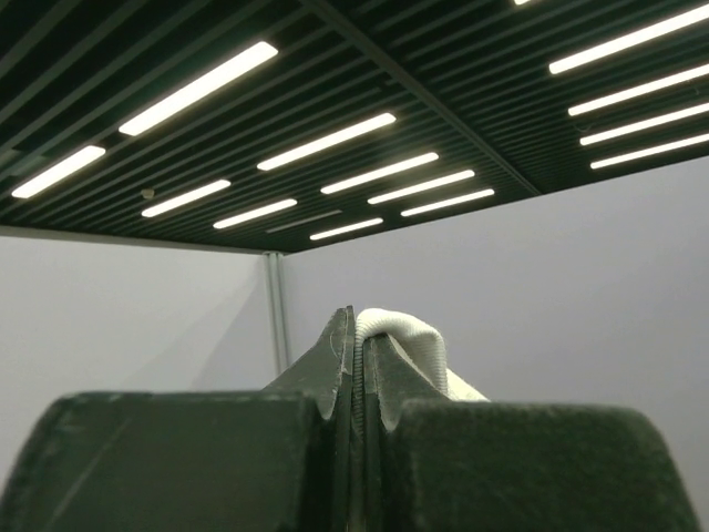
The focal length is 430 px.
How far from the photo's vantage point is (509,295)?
74.8cm

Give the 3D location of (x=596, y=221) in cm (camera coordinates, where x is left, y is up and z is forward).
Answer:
(-37.5, 7.8, 68.4)

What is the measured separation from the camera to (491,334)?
2.487 ft

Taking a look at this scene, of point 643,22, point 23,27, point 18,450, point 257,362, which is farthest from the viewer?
point 643,22

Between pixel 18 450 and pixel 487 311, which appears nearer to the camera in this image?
pixel 18 450

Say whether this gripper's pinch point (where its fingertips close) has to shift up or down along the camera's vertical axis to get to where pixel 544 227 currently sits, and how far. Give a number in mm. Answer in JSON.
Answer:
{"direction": "up", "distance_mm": 90}

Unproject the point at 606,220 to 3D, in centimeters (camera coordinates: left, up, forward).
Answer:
(-38.6, 7.9, 67.6)

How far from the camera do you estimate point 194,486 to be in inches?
1.18

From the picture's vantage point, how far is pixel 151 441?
3.2 cm

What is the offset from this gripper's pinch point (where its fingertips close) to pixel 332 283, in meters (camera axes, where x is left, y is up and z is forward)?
(0.062, -0.011, 0.808)

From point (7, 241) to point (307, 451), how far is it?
0.754 m

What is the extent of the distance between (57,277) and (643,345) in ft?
2.911

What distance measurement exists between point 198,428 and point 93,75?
9.324 ft

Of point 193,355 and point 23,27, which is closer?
point 193,355

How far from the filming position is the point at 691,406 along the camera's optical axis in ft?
1.958

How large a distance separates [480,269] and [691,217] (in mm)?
318

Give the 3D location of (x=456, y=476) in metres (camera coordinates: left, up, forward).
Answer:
(-0.007, -0.015, 0.031)

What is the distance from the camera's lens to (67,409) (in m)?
0.033

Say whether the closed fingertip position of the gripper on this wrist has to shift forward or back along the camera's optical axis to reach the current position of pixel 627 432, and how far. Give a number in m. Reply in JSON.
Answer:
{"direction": "back", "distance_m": 0.117}

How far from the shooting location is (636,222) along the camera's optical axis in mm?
654

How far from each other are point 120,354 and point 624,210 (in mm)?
838

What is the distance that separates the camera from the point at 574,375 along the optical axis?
2.234ft

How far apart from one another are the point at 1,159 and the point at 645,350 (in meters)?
3.819

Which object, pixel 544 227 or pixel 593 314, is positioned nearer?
pixel 593 314

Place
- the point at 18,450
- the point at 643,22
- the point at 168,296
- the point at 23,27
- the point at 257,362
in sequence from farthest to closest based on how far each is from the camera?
the point at 643,22
the point at 23,27
the point at 257,362
the point at 168,296
the point at 18,450

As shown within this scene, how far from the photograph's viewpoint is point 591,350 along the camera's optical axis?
2.203ft

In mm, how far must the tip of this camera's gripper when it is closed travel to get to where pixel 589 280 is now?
644
